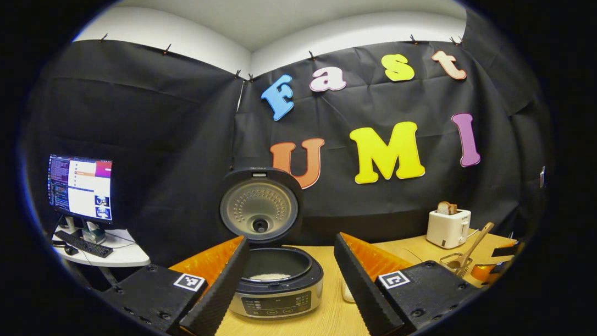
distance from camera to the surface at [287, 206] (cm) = 43
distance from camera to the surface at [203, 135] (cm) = 92
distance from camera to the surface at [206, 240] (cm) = 82
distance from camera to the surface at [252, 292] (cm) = 20
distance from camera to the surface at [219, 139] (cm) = 100
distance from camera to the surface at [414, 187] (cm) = 63
